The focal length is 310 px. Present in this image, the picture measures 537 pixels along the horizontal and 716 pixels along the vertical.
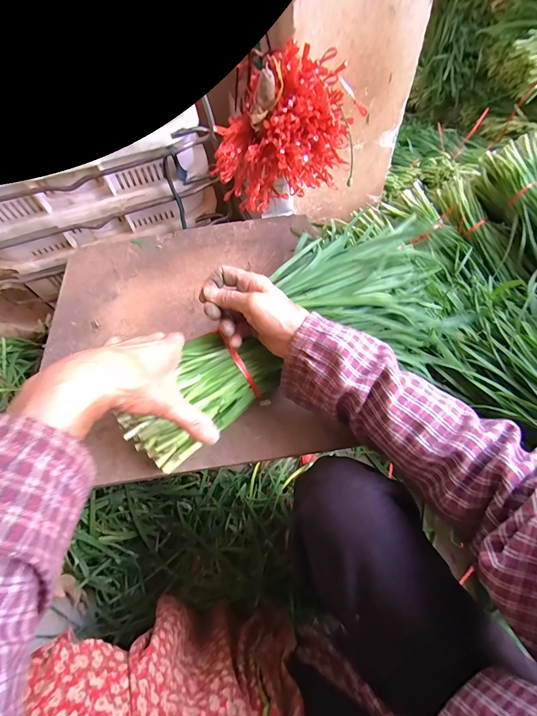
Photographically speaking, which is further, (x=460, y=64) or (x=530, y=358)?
(x=460, y=64)

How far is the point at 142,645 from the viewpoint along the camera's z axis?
32.7cm

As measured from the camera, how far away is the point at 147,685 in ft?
0.935

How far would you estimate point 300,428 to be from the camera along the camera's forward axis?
37.2 cm

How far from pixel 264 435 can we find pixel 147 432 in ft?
0.450

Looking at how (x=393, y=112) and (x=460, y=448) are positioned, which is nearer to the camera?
(x=460, y=448)

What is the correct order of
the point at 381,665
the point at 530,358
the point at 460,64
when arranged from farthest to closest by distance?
the point at 460,64 > the point at 530,358 > the point at 381,665

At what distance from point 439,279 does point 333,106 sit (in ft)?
1.225

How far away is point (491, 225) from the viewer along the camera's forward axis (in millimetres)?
682

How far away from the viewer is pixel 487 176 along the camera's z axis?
677mm

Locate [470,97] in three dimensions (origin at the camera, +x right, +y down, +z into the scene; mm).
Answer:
(775, -998, 1196)

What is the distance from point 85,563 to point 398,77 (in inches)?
40.70

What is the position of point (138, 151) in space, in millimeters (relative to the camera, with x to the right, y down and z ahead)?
(-214, -340, 513)

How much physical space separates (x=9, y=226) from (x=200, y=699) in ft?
2.373

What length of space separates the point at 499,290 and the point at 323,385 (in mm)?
553

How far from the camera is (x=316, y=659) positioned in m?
0.345

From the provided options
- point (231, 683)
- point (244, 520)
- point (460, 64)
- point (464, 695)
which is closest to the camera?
point (464, 695)

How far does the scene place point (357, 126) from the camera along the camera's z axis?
0.658 meters

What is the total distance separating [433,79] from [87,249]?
60.94 inches

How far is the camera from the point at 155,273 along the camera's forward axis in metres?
0.528

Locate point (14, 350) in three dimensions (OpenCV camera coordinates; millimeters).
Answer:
(-524, -15, 645)

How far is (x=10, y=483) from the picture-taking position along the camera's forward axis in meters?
0.147

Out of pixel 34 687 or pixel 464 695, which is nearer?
pixel 464 695
